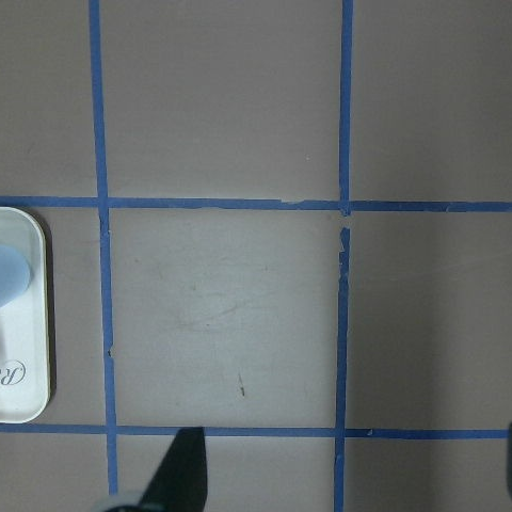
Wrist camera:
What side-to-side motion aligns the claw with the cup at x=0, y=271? left: 29.5 centimeters
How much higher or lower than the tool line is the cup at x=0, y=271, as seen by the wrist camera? up: 1.4 centimeters
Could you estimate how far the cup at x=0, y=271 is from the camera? 44.0 centimeters
